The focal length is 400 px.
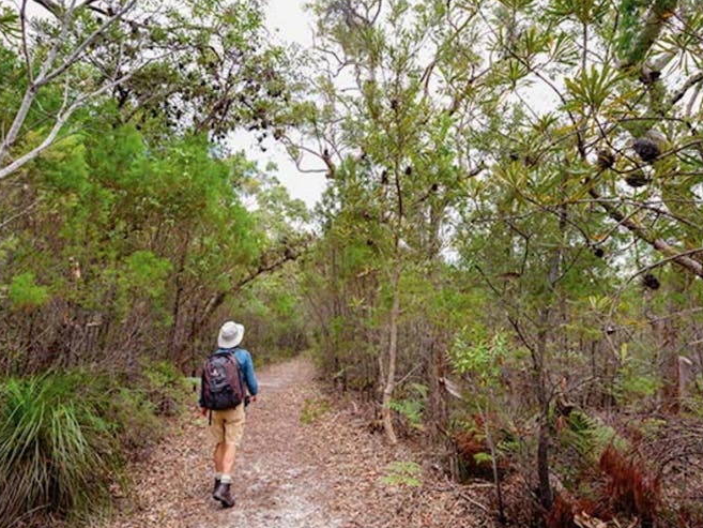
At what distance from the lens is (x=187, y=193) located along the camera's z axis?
5276 mm

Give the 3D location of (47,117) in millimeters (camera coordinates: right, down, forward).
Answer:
(-2736, -1322, 3644)

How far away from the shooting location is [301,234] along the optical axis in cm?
935

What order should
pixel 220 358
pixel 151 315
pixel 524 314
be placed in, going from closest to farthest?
pixel 524 314 → pixel 220 358 → pixel 151 315

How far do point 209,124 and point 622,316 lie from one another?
721 centimetres

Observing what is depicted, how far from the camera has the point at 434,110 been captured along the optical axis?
16.3ft

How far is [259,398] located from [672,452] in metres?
7.07

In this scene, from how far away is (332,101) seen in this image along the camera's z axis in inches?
366

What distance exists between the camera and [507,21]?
2.88 metres

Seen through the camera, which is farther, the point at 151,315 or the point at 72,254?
the point at 151,315

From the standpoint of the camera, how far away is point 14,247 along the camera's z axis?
3.65 m

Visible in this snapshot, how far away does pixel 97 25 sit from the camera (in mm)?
5009

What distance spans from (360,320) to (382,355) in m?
1.09

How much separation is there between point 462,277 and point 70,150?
4200 mm

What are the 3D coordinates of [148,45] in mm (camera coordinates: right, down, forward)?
(-2703, -2909, 5355)

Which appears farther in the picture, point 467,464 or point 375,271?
point 375,271

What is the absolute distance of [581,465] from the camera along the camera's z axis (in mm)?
3768

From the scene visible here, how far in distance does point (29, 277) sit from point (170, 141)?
3.65m

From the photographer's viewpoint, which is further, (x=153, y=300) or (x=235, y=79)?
(x=235, y=79)

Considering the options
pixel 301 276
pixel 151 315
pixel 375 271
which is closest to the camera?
pixel 151 315

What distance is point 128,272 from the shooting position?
451 cm

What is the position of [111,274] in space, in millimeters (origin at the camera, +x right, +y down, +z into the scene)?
(-2543, 114, 4281)

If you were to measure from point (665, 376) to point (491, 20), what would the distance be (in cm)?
751
